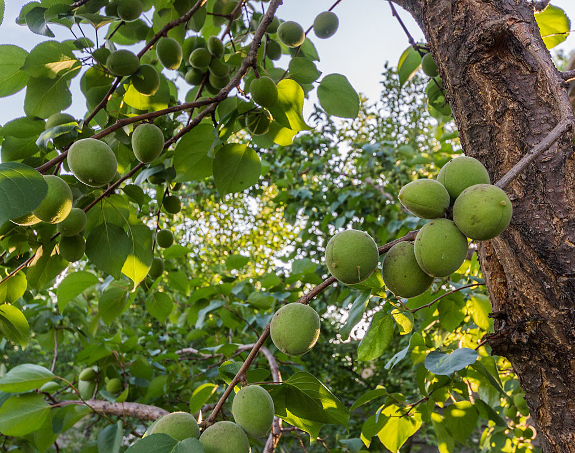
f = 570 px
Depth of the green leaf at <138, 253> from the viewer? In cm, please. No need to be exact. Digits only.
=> 59
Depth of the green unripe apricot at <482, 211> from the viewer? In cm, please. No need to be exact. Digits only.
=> 35
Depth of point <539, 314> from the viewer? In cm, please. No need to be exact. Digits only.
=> 43
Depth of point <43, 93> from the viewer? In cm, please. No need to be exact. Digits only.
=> 57
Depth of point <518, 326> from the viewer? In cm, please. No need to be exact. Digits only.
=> 44
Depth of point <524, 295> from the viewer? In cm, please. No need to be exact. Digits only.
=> 43
